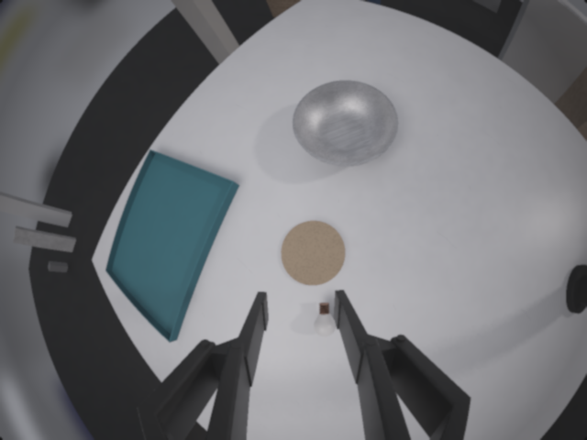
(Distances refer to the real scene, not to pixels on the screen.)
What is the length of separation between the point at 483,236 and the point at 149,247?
571 millimetres

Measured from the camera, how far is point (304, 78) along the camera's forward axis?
367 mm

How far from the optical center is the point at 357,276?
28.4cm

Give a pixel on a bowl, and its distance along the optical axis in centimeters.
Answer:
(345, 123), 32.4 centimeters

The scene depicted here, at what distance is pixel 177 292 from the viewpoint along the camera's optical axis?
1.136 ft

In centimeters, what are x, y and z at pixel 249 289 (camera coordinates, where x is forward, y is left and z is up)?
(31.8, 6.4, -10.1)

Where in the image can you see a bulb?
(324, 321)

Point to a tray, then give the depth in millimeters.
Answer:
(167, 237), 372 millimeters

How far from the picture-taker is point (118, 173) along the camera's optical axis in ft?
5.106

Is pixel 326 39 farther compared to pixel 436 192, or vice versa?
pixel 326 39

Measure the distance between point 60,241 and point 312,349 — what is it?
2.731 m

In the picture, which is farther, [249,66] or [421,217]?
[249,66]

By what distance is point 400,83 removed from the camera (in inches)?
12.50

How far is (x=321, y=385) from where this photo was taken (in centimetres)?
26.4

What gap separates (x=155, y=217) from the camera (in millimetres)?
390

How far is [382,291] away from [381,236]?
73mm

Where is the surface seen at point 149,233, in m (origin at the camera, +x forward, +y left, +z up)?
(0.387, 0.285, -0.026)

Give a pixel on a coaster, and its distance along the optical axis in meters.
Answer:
[313, 253], 0.301 meters

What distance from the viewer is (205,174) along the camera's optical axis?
0.374 meters

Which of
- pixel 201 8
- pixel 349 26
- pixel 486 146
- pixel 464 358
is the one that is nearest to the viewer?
pixel 464 358

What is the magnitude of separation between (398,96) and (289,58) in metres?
0.237
